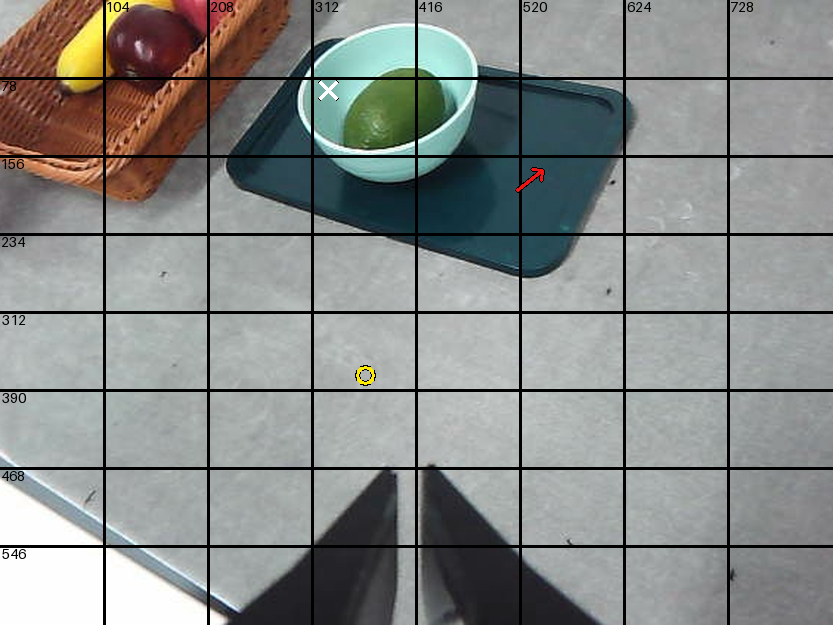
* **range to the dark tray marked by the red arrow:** 453 millimetres
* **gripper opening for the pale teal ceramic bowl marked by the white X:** 114 millimetres
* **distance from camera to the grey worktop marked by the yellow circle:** 401 millimetres
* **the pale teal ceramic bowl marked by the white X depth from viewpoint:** 459 millimetres
